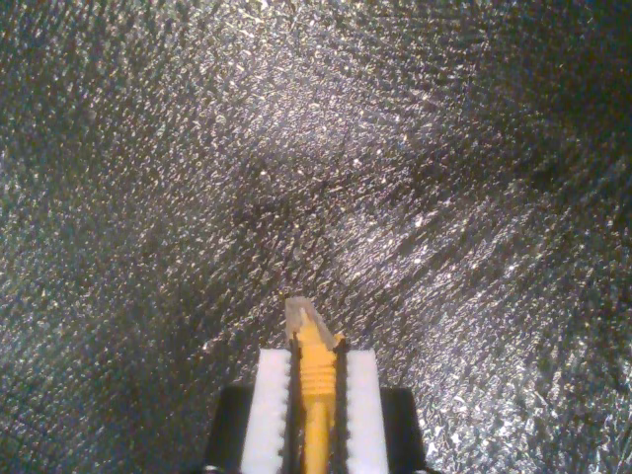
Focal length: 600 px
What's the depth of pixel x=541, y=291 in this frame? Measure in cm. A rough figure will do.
32 cm
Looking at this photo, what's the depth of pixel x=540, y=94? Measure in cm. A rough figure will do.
32 cm
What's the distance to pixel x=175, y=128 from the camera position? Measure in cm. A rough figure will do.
32 cm
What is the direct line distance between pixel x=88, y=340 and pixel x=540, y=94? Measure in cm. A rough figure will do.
27 cm
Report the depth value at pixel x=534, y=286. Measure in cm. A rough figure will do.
32 cm
